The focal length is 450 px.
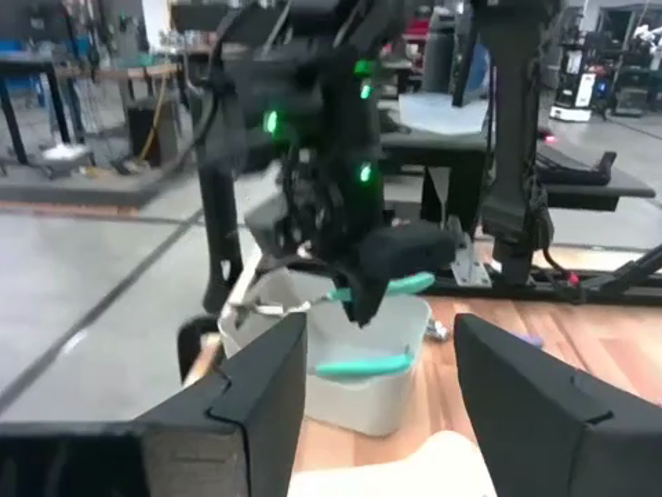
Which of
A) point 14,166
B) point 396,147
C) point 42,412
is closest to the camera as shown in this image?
point 396,147

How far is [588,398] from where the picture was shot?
0.209 ft

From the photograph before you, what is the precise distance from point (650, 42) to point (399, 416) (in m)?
6.140

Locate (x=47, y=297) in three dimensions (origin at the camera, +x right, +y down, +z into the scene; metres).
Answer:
(-1.372, 0.237, 2.177)

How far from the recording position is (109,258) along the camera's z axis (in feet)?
8.401

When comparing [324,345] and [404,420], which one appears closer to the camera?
[404,420]

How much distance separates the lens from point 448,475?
317 mm

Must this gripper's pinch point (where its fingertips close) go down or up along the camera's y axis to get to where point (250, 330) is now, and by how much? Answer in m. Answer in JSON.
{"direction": "down", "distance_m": 0.070}

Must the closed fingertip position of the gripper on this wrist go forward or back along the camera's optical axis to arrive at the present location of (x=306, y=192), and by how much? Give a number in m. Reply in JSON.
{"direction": "forward", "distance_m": 0.208}

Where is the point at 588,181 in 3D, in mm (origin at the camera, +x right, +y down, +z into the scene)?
(556, -145, 947)

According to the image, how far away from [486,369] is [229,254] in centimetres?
200.4

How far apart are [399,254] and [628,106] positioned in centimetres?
638.6

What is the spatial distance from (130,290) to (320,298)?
6.633 ft

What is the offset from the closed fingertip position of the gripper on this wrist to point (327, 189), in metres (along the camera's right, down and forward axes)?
(-0.015, -0.062, 0.209)

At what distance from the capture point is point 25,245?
8.797 ft

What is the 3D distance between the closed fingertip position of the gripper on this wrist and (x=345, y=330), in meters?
0.422

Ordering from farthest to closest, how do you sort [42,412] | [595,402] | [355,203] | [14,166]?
[14,166] > [42,412] > [355,203] > [595,402]

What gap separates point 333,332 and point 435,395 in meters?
0.138

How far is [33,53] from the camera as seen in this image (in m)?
3.507

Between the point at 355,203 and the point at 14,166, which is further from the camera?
the point at 14,166

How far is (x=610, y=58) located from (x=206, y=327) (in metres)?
6.117

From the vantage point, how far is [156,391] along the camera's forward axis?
1621 mm

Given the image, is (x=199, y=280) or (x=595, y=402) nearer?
(x=595, y=402)

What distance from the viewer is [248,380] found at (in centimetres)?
7.0

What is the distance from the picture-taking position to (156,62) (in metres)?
4.383

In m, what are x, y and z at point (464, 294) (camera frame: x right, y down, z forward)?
(0.192, 0.067, 0.639)

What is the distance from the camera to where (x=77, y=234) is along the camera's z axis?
283.9cm
